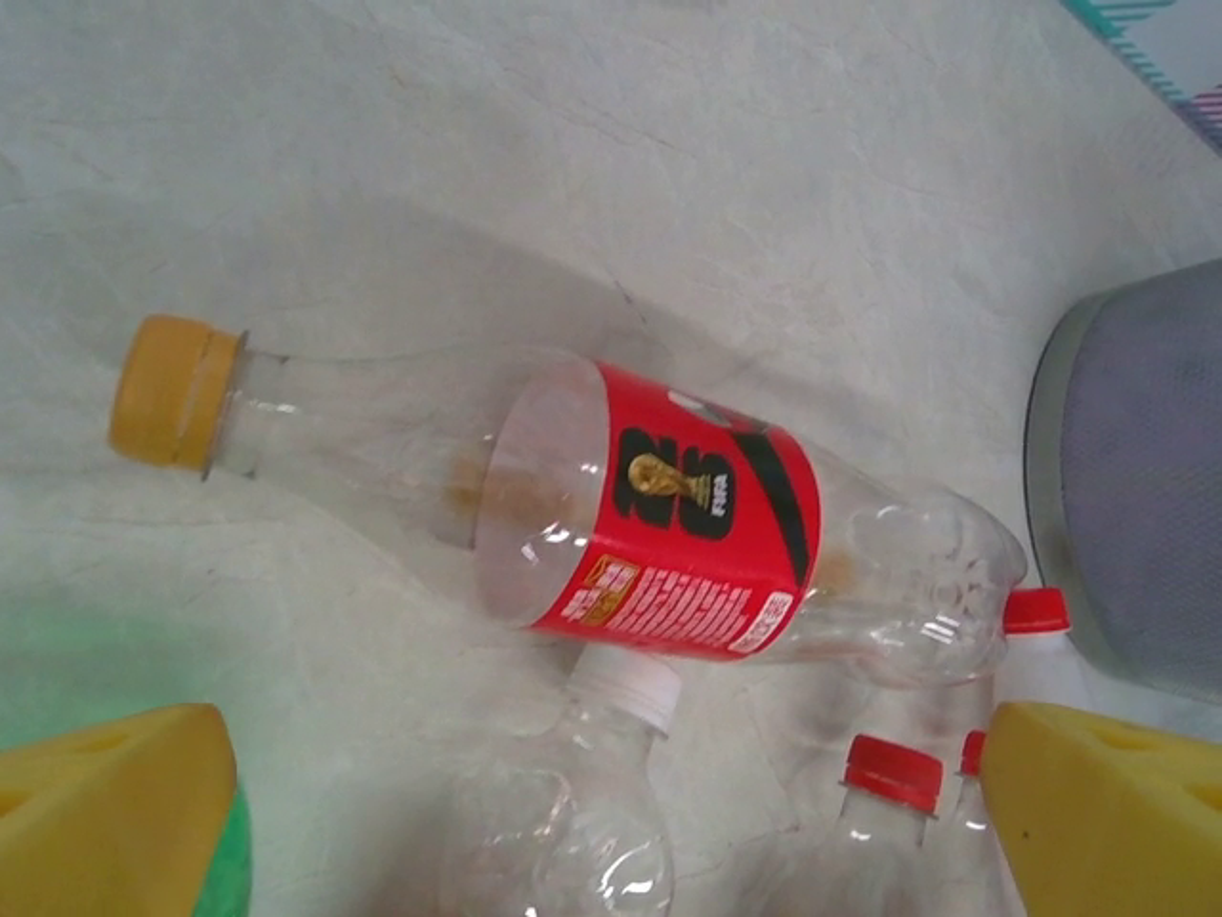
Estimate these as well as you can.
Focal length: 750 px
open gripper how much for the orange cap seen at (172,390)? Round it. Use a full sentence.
Side to side, the width of the orange cap seen at (172,390) is about 2 centimeters.
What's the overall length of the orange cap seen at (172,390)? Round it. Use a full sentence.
Taking its longest dimension, the orange cap seen at (172,390) measures about 3 centimeters.
